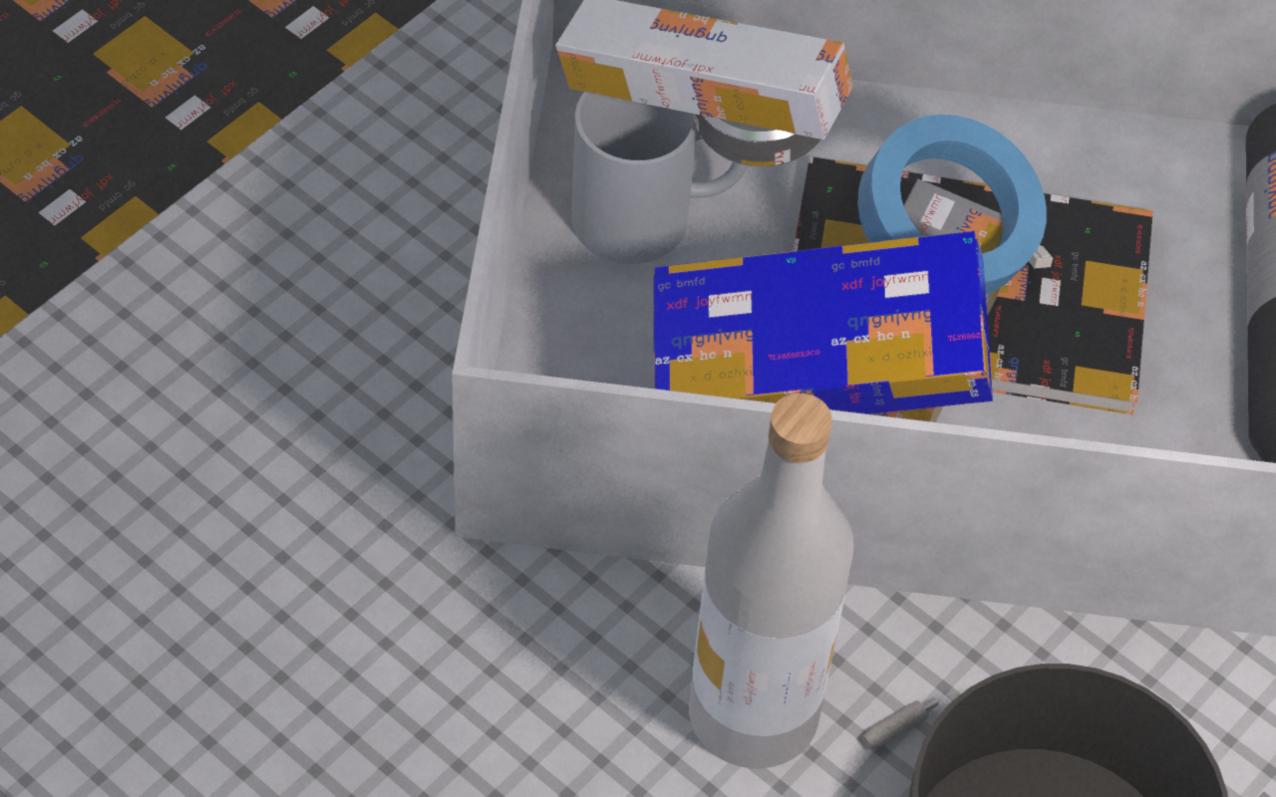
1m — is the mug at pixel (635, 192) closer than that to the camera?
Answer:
No
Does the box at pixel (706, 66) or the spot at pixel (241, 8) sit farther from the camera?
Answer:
The spot at pixel (241, 8)
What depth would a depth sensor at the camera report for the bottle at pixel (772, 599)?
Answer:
Approx. 1.45m
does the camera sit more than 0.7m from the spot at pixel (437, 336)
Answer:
Yes
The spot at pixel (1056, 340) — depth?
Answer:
Approx. 1.77m
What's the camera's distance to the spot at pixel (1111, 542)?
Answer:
Approx. 1.61m
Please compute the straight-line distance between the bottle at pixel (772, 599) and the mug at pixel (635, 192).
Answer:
Approx. 0.38m
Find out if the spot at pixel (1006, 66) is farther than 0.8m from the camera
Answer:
Yes
